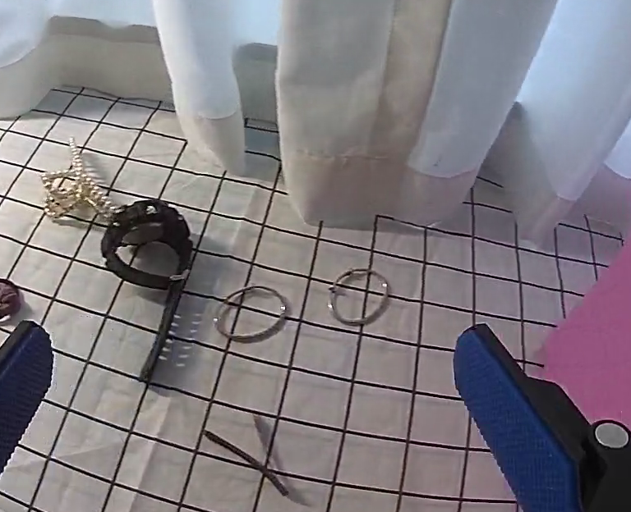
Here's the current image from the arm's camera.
The point at 219,57 lies at roughly 14.0 inches from the camera.
The depth at the point at 397,353 is 15.4 inches.
A string stretched from the point at 523,492 to the point at 332,243 would measure 14.1 inches.
Taking depth into account, the point at 543,279 and the point at 397,353 are 6.7 inches apart.
Checking the point at 523,492 against the point at 329,148, the one with less depth is the point at 523,492.
